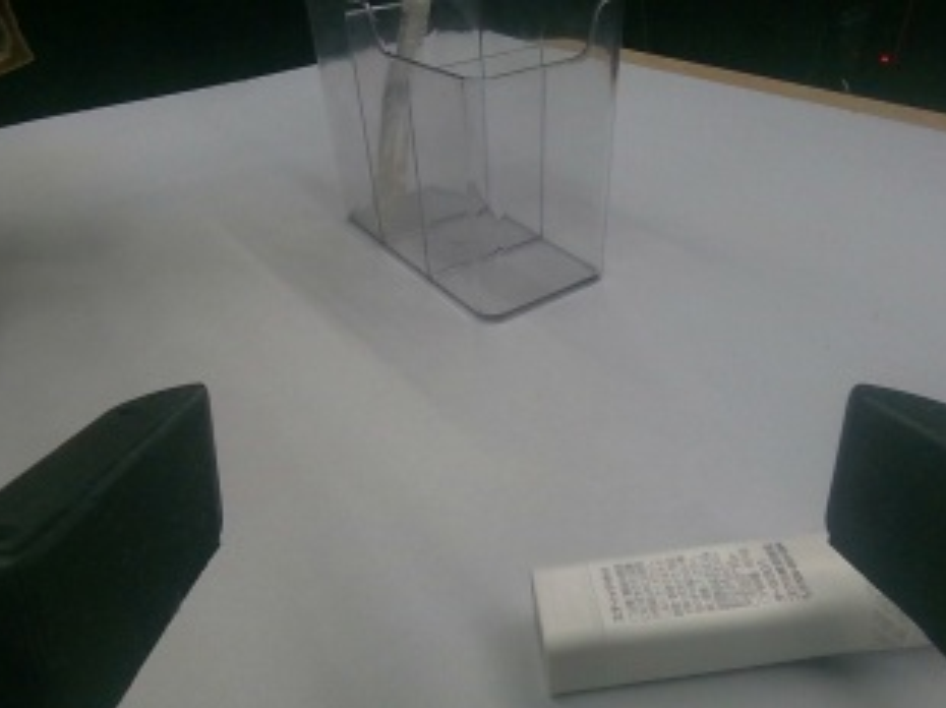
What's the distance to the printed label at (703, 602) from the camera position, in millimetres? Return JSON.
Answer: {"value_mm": 128}
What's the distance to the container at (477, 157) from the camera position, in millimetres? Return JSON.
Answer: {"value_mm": 209}
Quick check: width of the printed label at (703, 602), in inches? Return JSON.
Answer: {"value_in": 0.5}
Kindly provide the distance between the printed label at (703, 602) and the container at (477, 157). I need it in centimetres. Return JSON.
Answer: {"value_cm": 14.4}
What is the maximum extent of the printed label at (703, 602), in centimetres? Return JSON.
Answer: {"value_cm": 3.9}
